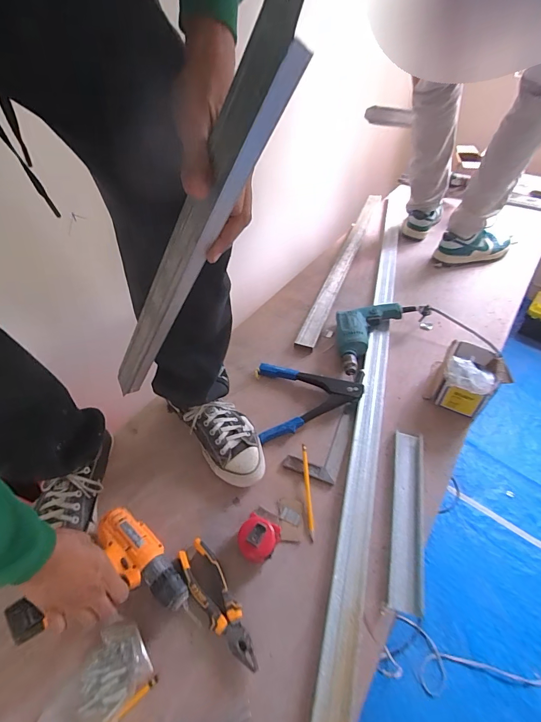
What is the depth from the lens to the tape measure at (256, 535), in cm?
59.2
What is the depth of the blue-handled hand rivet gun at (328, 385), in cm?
79.6
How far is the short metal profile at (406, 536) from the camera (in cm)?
62.9
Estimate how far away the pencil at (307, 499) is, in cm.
65.9
